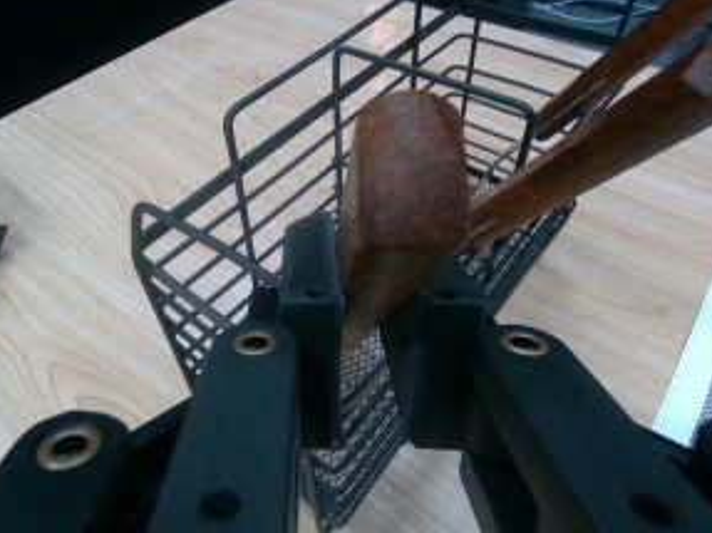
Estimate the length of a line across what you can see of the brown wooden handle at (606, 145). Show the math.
Actual span ≈ 1.1 cm
Opposite edges: (591, 122), (623, 169)
Apparent span = sqrt((623 - 591)^2 + (169 - 122)^2) = 57 px
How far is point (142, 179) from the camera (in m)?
0.387
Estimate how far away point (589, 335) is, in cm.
27.4
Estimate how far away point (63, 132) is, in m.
0.436
